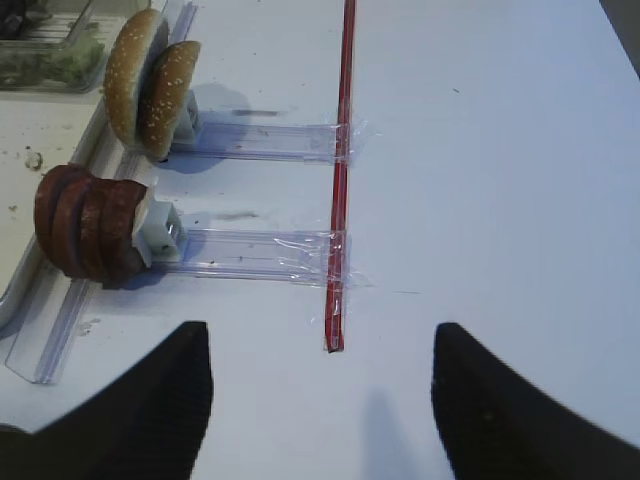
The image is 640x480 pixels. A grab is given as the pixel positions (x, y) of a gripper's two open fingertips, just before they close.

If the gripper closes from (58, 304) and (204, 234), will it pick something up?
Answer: No

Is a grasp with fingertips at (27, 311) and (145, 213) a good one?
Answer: No

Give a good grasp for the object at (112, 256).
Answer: [[39, 267], [178, 196]]

